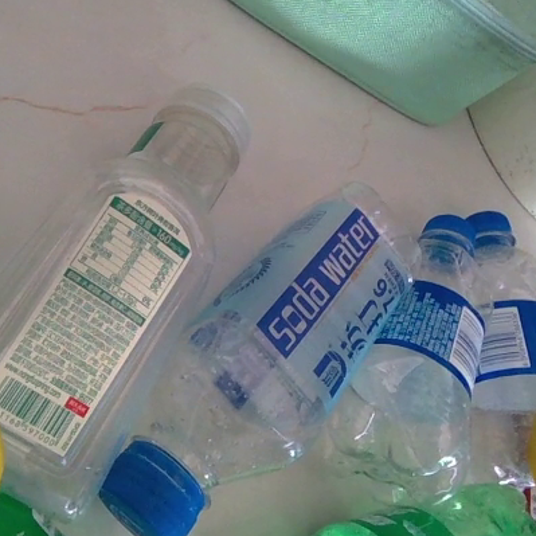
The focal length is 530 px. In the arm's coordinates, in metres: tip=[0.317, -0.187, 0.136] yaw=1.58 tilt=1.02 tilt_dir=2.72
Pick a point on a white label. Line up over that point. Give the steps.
White label: at (63, 360)
Spot straight below the gripper: (126, 450)
Offset right in the image: about -0.022 m
Offset up in the image: about 0.021 m
Image right, in the arm's axes = (cos(yaw), sin(yaw)) = (cos(1.58), sin(1.58)) = (-0.009, 1.000)
Image up, in the arm's axes = (-sin(yaw), cos(yaw)) = (-1.000, -0.009)
Move = offset right * image right + offset up * image up = -0.022 * (-0.009, 1.000) + 0.021 * (-1.000, -0.009) = (-0.021, -0.022) m
Goal = tip + move = (0.317, -0.187) + (-0.021, -0.022) = (0.296, -0.209) m
Distance to move = sqrt((-0.021)^2 + (-0.022)^2) = 0.030 m
Lined up already (within 0.02 m)? 0.030 >= 0.02, so no
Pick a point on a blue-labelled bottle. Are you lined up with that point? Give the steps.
Blue-labelled bottle: at (527, 370)
Spot straight below the gripper: (126, 450)
Offset right in the image: about 0.196 m
Offset up in the image: about 0.041 m
Image right, in the arm's axes = (cos(yaw), sin(yaw)) = (cos(1.58), sin(1.58)) = (-0.009, 1.000)
Image up, in the arm's axes = (-sin(yaw), cos(yaw)) = (-1.000, -0.009)
Move = offset right * image right + offset up * image up = 0.196 * (-0.009, 1.000) + 0.041 * (-1.000, -0.009) = (-0.043, 0.196) m
Goal = tip + move = (0.317, -0.187) + (-0.043, 0.196) = (0.274, 0.009) m
Distance to move = sqrt((-0.043)^2 + 0.196^2) = 0.201 m
Lined up (within 0.02 m)? 0.201 >= 0.02, so no
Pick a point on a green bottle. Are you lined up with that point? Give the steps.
Green bottle: at (482, 524)
Spot straight below the gripper: (126, 450)
Offset right in the image: about 0.150 m
Offset up in the image: about -0.023 m
Image right, in the arm's axes = (cos(yaw), sin(yaw)) = (cos(1.58), sin(1.58)) = (-0.009, 1.000)
Image up, in the arm's axes = (-sin(yaw), cos(yaw)) = (-1.000, -0.009)
Move = offset right * image right + offset up * image up = 0.150 * (-0.009, 1.000) + (-0.023) * (-1.000, -0.009) = (0.022, 0.150) m
Goal = tip + move = (0.317, -0.187) + (0.022, 0.150) = (0.339, -0.037) m
Distance to move = sqrt(0.022^2 + 0.150^2) = 0.152 m
Lined up (within 0.02 m)? 0.152 >= 0.02, so no
